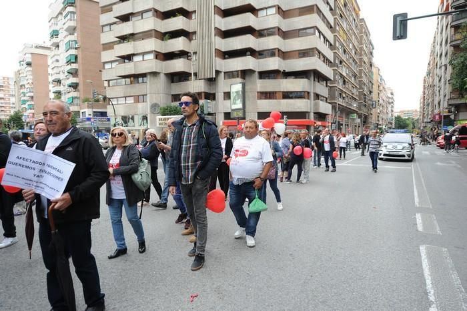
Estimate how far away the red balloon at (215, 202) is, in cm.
389.8
